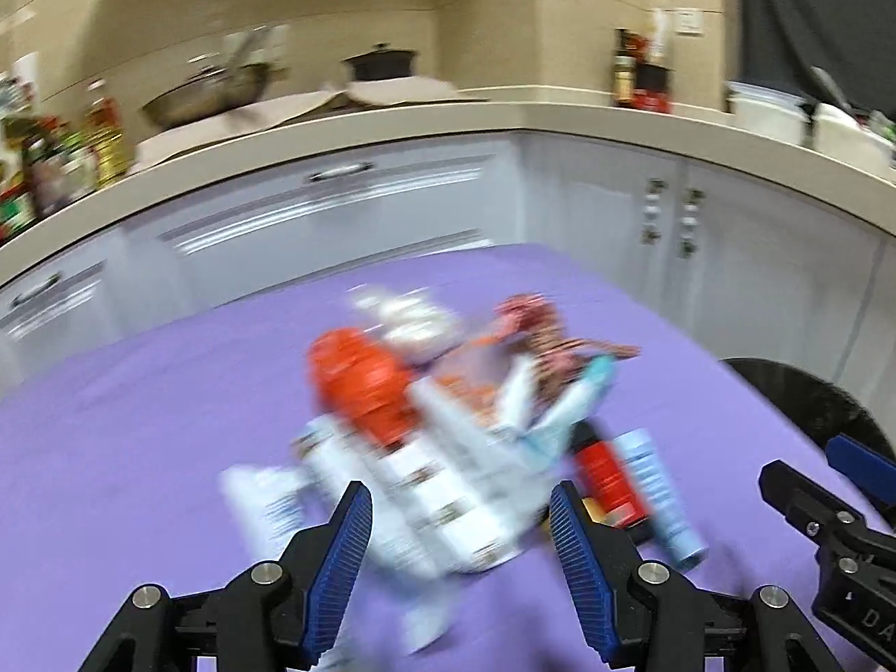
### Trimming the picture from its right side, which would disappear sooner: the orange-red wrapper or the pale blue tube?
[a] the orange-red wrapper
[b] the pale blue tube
b

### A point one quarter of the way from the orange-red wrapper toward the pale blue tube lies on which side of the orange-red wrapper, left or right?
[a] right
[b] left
a

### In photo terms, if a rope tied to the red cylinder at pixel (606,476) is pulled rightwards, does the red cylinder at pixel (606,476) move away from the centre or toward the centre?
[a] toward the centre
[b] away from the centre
b

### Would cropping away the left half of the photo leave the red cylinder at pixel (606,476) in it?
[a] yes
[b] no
a

